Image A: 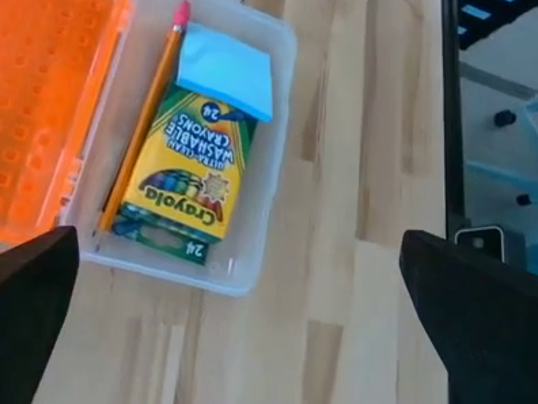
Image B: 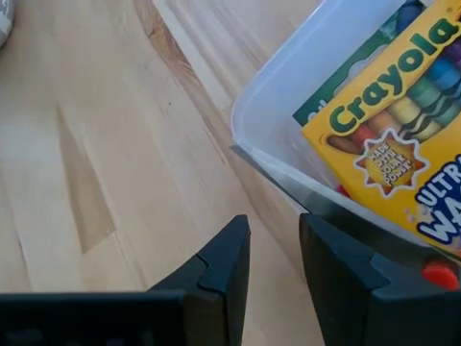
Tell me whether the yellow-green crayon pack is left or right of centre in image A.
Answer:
left
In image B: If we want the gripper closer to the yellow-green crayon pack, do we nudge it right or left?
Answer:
right
